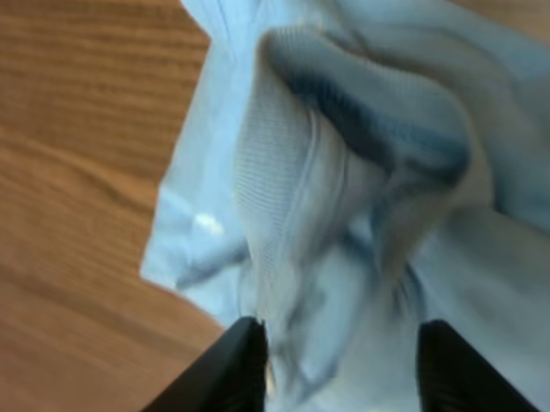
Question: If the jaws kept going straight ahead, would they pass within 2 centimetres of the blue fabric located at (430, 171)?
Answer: no

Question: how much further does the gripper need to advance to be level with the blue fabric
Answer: 8.0 centimetres

